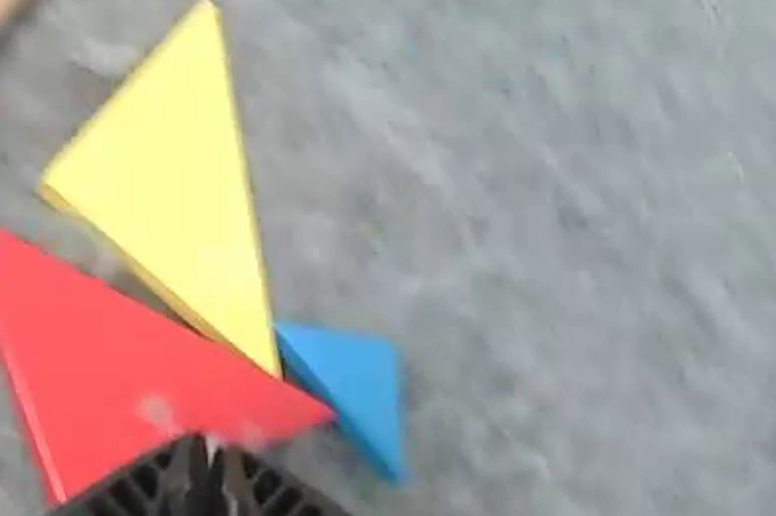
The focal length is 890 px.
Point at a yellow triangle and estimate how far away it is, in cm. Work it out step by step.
Location: (153, 171)
Edges: (78, 216), (248, 186)
Apparent span = √((248 − 78)² + (216 − 186)²) = 173 px
Actual span ≈ 4.2 cm
Distance = focal length × actual span / apparent span = 890 × 4.2 / 173 = 21.6 cm
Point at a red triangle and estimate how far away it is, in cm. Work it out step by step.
Location: (113, 380)
Edges: (50, 491), (146, 307)
Apparent span = √((146 − 50)² + (491 − 307)²) = 208 px
Actual span ≈ 4.4 cm
Distance = focal length × actual span / apparent span = 890 × 4.4 / 208 = 18.8 cm
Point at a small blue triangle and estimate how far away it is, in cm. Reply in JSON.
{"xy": [351, 370], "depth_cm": 21.2}
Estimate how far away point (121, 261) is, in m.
0.20
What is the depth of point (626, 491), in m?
0.25
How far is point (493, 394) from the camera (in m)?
0.24
